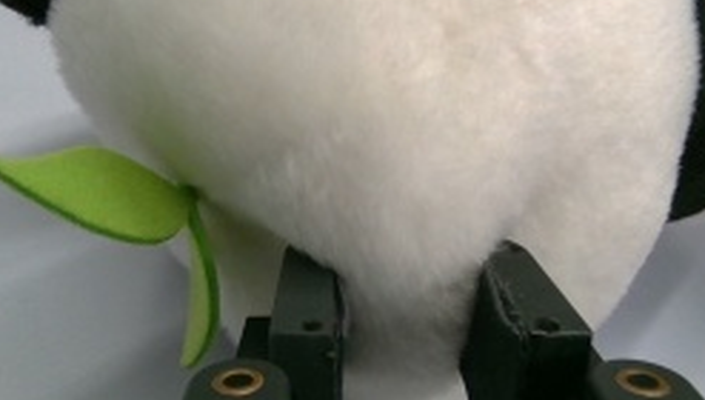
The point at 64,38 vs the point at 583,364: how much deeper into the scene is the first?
2.2 cm.
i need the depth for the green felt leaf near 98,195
8.8 cm.
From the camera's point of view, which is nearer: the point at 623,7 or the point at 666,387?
The point at 666,387.
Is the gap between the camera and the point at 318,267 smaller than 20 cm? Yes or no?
Yes.
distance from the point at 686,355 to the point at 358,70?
21.6 cm.
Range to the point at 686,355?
24.7 cm.
